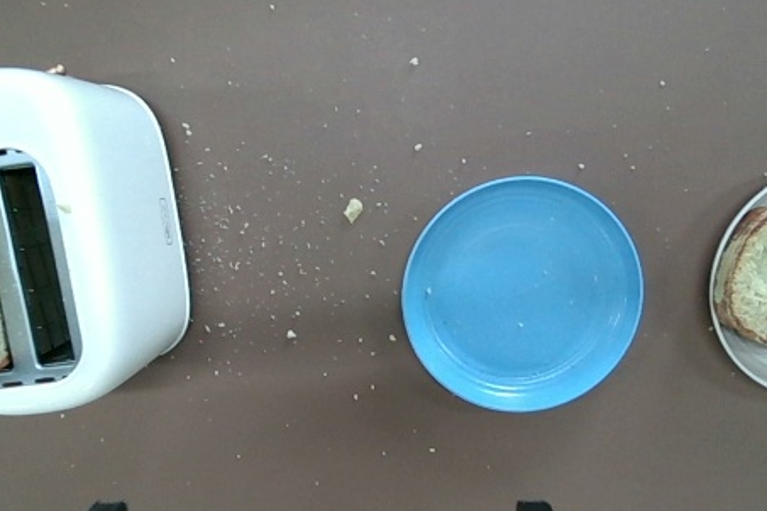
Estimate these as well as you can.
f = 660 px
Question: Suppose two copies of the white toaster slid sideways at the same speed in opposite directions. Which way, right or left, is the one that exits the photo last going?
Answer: right

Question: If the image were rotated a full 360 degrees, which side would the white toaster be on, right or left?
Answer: left

